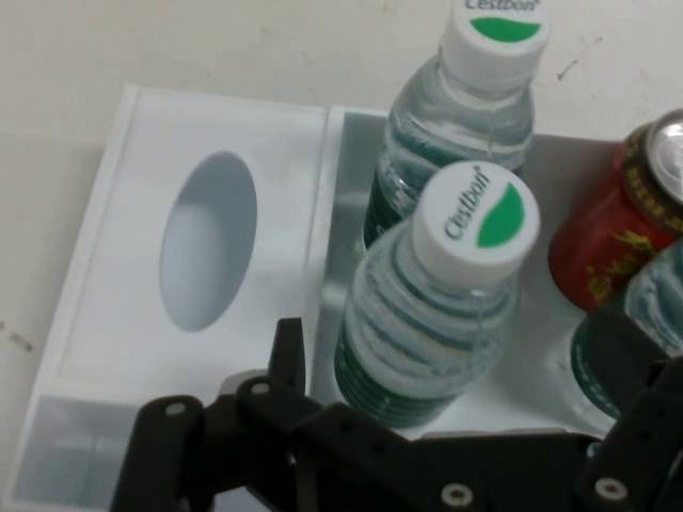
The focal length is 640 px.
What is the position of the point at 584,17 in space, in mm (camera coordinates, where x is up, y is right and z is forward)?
(169, 171, 462)

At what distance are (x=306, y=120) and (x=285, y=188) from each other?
0.039 metres

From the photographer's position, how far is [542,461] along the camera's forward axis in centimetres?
10.9

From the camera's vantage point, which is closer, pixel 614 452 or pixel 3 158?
pixel 614 452

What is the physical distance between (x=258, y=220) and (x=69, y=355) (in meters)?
0.095

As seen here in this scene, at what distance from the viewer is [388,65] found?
1.422 ft

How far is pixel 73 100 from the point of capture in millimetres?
406

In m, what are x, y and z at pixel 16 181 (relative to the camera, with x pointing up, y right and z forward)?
(0.043, -0.189, 0.378)

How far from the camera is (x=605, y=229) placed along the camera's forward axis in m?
0.298

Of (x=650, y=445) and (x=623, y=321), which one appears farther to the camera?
(x=623, y=321)

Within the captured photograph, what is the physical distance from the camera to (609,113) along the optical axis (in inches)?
16.73

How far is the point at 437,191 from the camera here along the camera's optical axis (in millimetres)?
168

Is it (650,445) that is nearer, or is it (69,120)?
(650,445)

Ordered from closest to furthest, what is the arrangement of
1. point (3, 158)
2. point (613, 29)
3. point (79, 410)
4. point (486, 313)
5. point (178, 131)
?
1. point (486, 313)
2. point (79, 410)
3. point (178, 131)
4. point (3, 158)
5. point (613, 29)

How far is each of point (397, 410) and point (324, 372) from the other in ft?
0.254

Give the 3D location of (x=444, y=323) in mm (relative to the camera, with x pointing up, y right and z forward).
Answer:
(-21, 31, 193)

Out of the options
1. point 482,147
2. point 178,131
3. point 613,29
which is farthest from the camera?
point 613,29

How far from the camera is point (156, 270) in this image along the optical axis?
275 millimetres

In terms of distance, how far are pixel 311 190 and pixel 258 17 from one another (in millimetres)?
206

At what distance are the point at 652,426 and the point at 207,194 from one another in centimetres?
23.0

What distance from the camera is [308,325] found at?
10.58 inches

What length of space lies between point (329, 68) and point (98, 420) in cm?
26.7

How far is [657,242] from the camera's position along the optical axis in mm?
273
